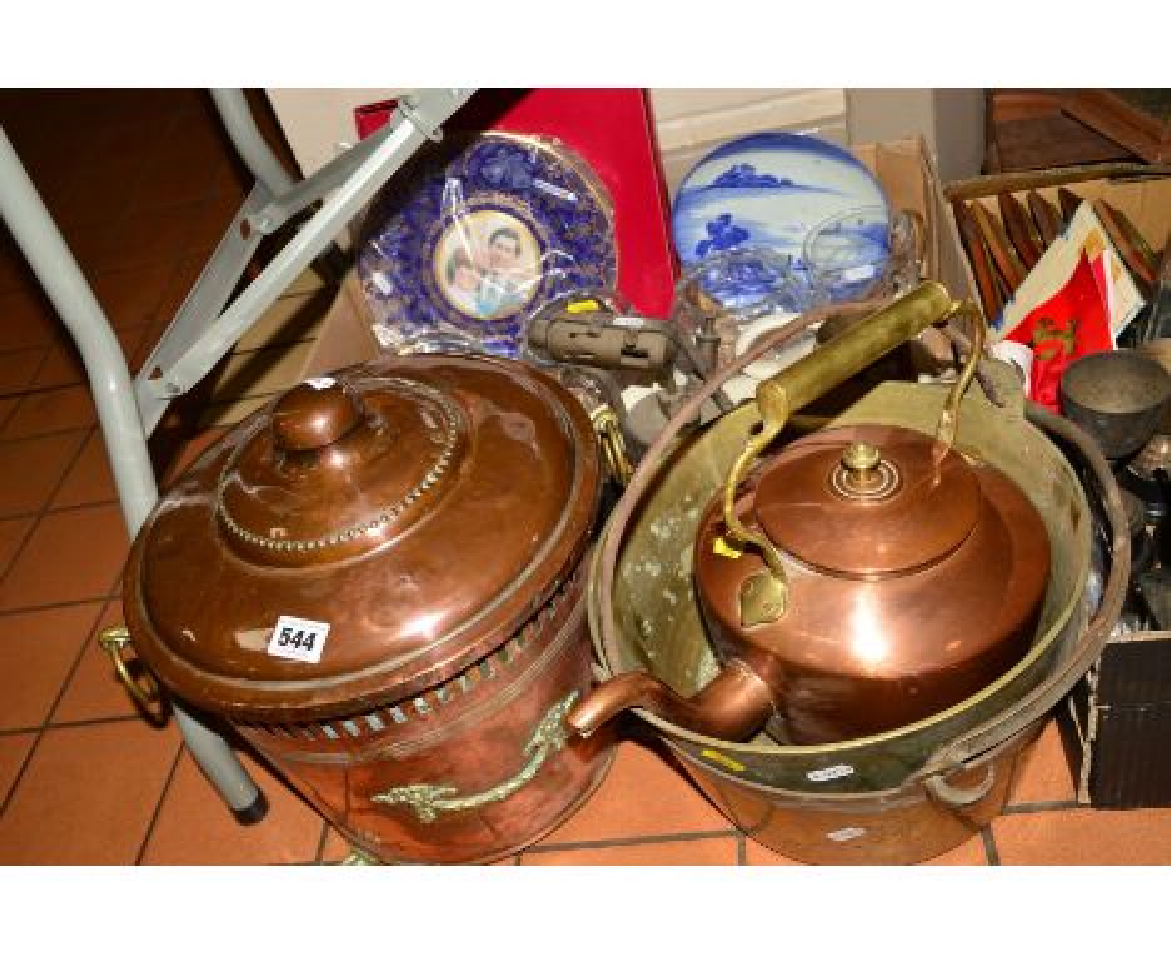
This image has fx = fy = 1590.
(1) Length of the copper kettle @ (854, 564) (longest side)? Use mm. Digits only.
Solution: 334
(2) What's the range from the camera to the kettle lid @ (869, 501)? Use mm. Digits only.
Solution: 1080
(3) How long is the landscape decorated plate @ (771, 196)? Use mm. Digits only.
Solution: 222
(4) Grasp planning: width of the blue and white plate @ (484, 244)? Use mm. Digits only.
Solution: 279
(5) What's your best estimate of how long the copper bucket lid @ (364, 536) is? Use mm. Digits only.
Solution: 370
